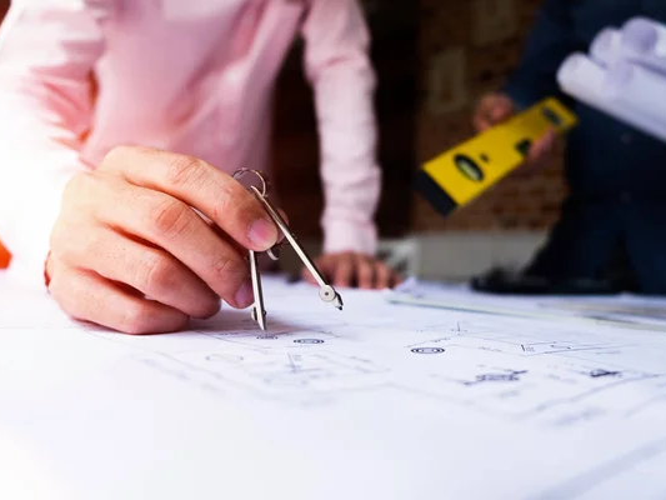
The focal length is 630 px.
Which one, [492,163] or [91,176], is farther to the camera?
[492,163]

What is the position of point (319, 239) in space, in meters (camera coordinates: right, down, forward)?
(-0.09, -0.07, 4.25)

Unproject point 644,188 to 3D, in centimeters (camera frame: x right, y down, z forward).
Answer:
(51, -10, 101)

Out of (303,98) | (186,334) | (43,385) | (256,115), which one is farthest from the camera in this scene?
(303,98)

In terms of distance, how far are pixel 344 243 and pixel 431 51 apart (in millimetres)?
2489

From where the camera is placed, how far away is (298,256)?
422 mm

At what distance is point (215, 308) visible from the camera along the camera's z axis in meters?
0.43

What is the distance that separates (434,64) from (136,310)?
2.98 meters

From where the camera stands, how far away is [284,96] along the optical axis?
14.7 feet

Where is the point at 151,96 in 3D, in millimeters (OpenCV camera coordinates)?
(-241, -204, 841)

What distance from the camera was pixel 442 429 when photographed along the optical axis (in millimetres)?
223

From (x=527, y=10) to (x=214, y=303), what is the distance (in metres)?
2.57

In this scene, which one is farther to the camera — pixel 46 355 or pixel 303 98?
pixel 303 98

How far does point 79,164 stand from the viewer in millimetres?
534

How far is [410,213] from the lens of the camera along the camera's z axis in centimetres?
360

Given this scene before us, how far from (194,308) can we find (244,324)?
0.05 metres

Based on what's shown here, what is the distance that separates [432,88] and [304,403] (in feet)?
10.1

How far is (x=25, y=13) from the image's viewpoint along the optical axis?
1.92 ft

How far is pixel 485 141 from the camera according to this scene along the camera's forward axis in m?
0.83

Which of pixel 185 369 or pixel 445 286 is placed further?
pixel 445 286

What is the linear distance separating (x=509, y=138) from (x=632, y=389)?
0.63 meters

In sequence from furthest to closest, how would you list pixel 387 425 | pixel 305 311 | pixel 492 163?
pixel 492 163 > pixel 305 311 > pixel 387 425

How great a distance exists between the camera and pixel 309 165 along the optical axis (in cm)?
441
